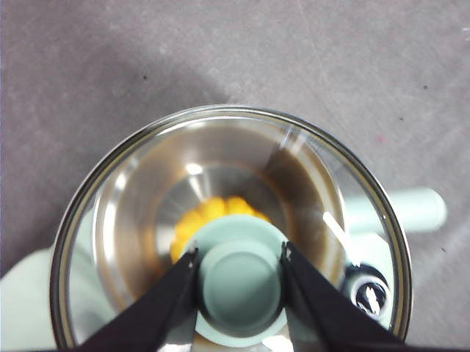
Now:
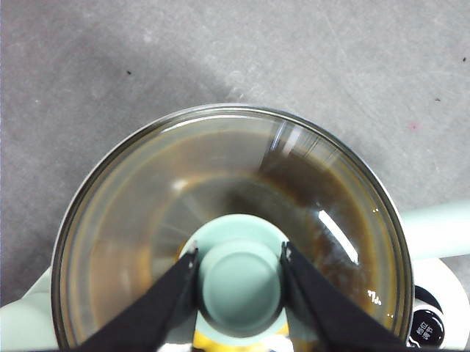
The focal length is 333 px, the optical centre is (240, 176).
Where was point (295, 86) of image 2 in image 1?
[283, 99]
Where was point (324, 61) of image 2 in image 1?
[309, 80]
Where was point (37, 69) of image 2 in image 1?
[68, 68]
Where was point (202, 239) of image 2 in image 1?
moved
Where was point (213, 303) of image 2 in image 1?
moved
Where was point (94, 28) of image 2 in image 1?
[118, 39]
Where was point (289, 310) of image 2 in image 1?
on the gripper
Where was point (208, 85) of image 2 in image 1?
[211, 93]
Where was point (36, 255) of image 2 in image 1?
[54, 223]
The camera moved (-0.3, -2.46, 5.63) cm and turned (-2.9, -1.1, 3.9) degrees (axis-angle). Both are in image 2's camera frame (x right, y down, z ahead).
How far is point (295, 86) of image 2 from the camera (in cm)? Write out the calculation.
Match in image 1: (283, 99)
Lens distortion: small
Without the rotation = (283, 99) rotated by (2.9, 1.1, -3.9) degrees = (284, 78)
Parallax in x = 284 - 295 = -11 px
Pixels from centre = 284 - 240 = 44 px
Depth = (focal length * move right - pixels from centre * move ahead) / parallax = (333 * (-0.3) - 44 * 5.63) / (-11) = (-99.9 - 247.72) / (-11) = -347.62 / (-11) = 31.6 cm
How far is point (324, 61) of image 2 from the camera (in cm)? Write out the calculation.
Match in image 1: (309, 80)
Lens distortion: small
Without the rotation = (309, 80) rotated by (2.9, 1.1, -3.9) degrees = (309, 56)
Parallax in x = 309 - 324 = -15 px
Pixels from centre = 309 - 240 = 69 px
Depth = (focal length * move right - pixels from centre * move ahead) / parallax = (333 * (-0.3) - 69 * 5.63) / (-15) = (-99.9 - 388.47) / (-15) = -488.37 / (-15) = 32.6 cm
